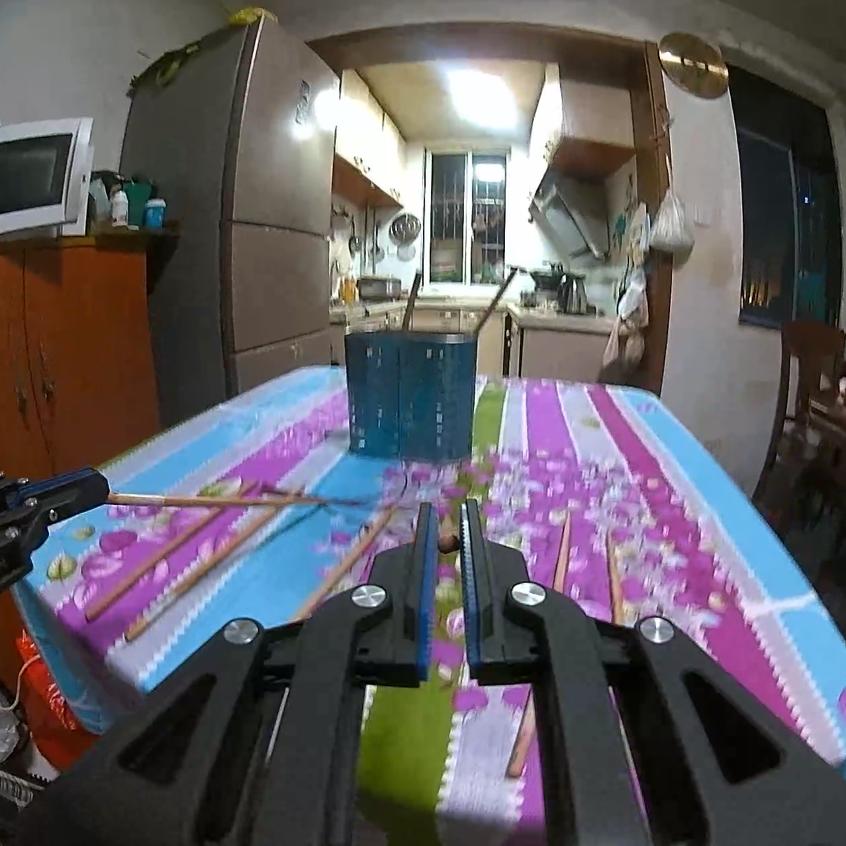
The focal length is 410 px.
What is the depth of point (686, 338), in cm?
145.3
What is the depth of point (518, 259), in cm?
353.2
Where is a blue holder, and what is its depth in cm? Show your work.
Position in the image: (411, 383)
Opposite edges: (407, 459), (411, 331)
Size in pixels = √((411 - 407)² + (459 - 331)²) = 128 px
Real size ≈ 14.4 cm
Depth = focal length × real size / size in pixels = 410 × 14.4 / 128 = 46.1 cm
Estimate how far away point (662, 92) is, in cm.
113.5
